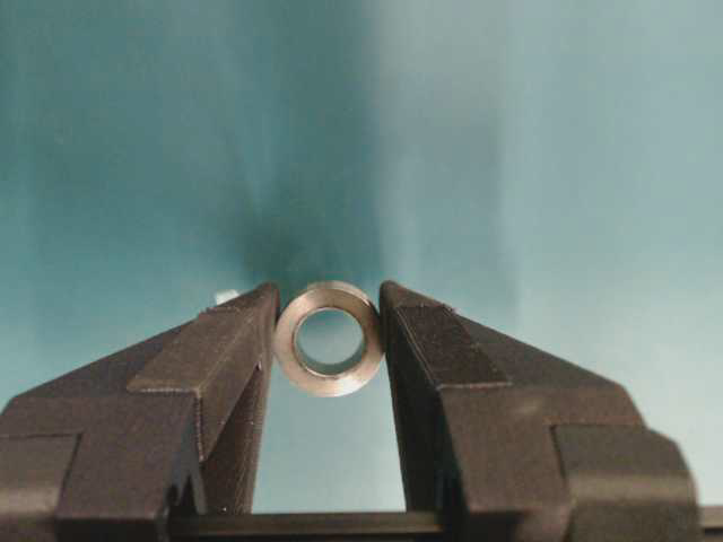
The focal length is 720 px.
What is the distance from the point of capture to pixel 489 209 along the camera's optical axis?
157 millimetres

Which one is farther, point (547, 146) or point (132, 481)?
point (547, 146)

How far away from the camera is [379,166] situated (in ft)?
0.509

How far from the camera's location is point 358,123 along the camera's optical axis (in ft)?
0.505

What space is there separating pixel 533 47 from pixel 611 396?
0.097 meters

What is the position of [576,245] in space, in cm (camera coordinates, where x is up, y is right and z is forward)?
(0.5, 5.1, 15.9)

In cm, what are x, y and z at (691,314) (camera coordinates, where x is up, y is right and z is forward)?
(-1.1, 7.8, 16.2)

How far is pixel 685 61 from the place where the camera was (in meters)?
0.156

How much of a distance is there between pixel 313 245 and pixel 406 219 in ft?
0.069

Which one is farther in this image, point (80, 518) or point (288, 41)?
point (288, 41)

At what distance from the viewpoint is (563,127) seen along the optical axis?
0.156 meters

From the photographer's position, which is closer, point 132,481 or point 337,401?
point 132,481

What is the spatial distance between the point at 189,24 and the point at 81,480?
0.109 meters

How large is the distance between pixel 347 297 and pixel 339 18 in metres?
0.059

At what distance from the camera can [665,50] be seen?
0.510 feet

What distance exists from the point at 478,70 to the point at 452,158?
19 millimetres

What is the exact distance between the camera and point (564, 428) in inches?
2.90

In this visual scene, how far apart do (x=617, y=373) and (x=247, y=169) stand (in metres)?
0.094

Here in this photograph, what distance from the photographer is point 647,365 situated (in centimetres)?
16.3

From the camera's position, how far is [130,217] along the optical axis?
0.154 m

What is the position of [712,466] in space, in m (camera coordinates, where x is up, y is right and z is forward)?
(-0.047, 0.085, 0.166)
